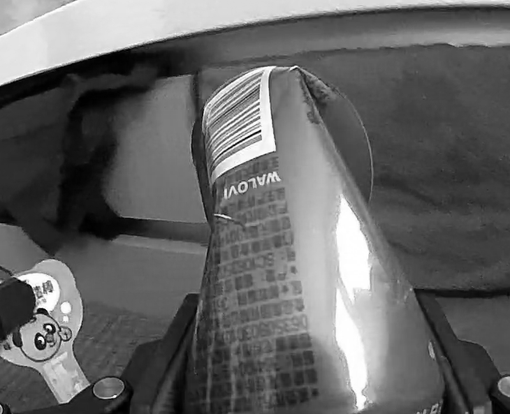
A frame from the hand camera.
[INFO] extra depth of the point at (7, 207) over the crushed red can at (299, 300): 0.332 m
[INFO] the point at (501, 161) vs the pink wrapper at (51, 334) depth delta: 0.057 m
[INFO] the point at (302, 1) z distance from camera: 0.238 m
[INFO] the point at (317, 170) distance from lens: 0.097 m
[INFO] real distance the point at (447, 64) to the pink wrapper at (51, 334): 0.258 m
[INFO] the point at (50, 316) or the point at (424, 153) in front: the point at (50, 316)
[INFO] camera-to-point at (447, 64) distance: 0.228 m
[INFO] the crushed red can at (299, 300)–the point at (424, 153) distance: 0.202 m
